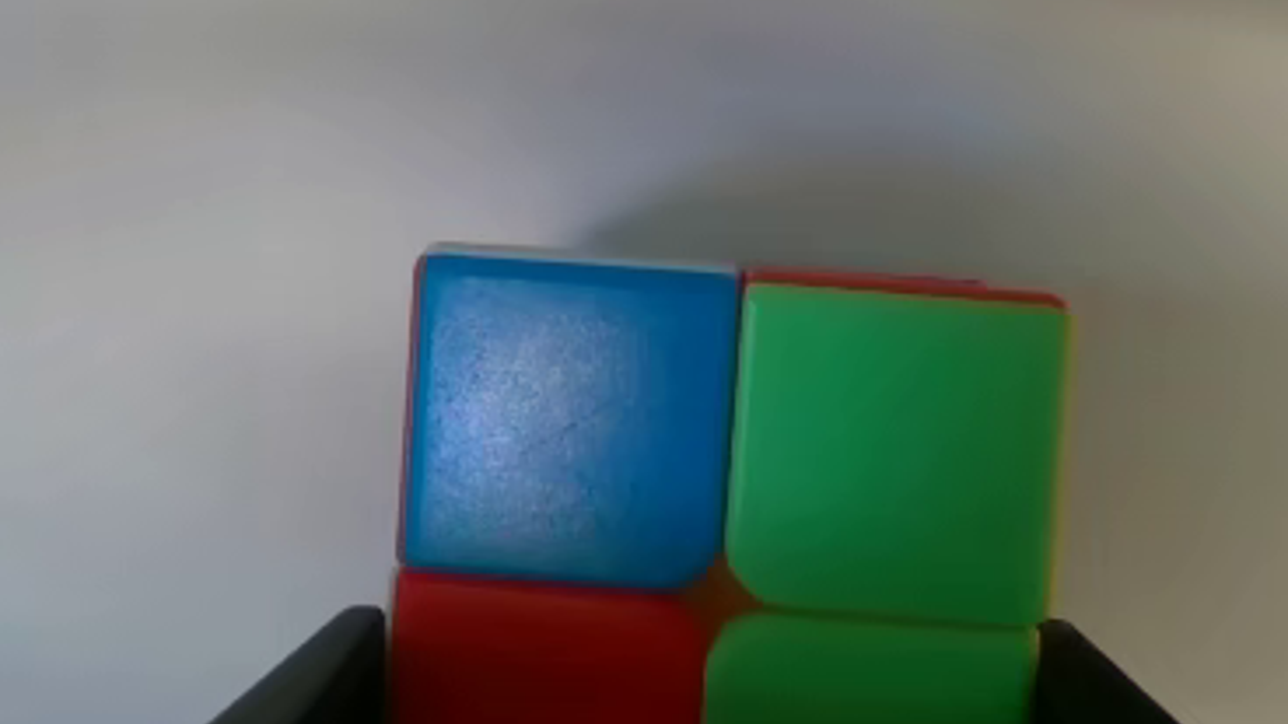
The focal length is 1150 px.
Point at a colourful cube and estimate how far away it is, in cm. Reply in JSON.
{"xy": [897, 382], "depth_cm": 9.0}
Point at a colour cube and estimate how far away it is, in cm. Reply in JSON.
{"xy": [712, 435], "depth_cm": 9.0}
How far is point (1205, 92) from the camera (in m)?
0.180
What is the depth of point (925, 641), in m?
0.089
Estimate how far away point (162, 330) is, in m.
0.154
